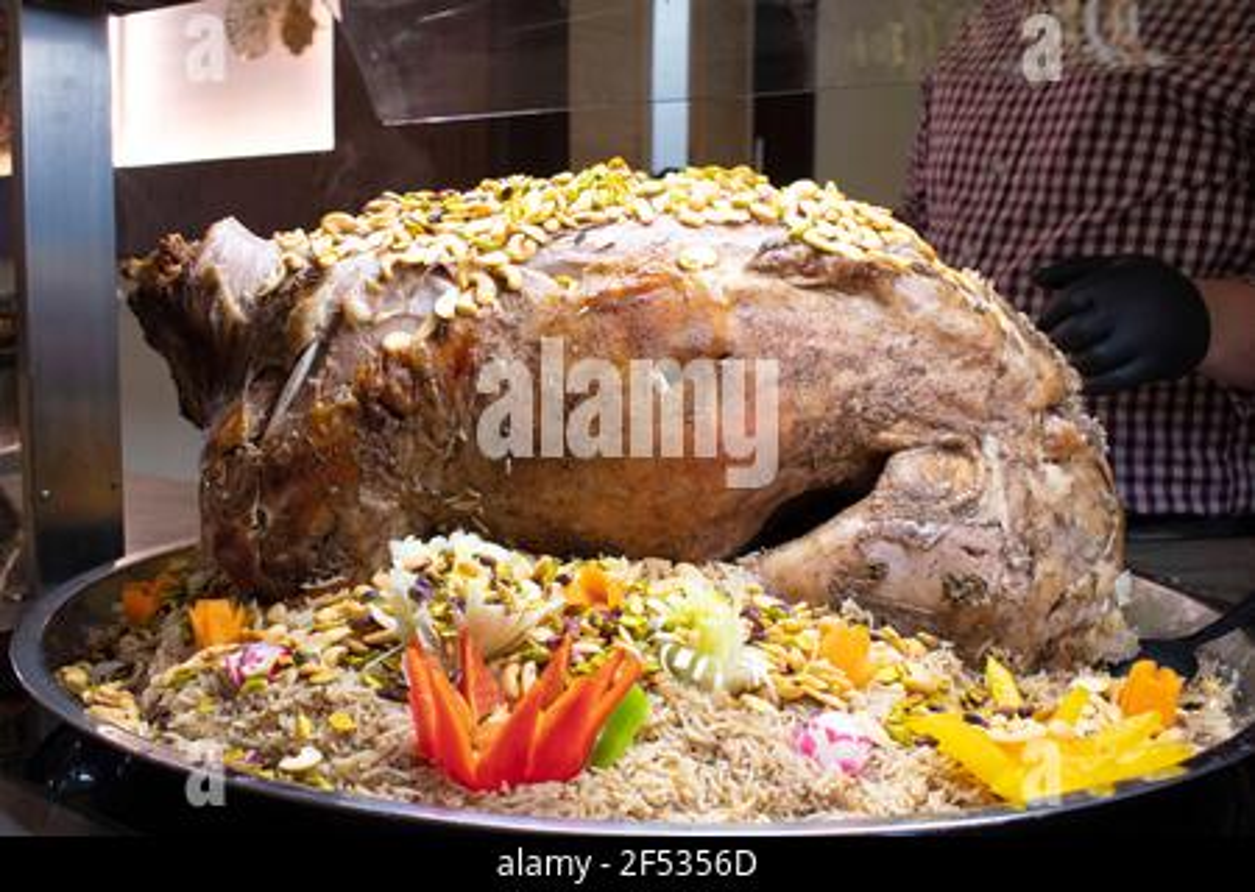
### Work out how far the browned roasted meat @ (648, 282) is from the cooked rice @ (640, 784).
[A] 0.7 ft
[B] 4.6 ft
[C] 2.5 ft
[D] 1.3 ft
[D]

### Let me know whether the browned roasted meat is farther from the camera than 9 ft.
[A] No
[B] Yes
[A]

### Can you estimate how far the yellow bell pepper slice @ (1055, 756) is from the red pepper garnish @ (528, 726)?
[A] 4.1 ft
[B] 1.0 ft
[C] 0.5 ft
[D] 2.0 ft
[B]

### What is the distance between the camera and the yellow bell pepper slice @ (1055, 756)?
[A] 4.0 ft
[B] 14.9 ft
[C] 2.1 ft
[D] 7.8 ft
[A]

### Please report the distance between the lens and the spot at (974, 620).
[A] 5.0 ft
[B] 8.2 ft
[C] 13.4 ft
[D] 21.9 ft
[A]

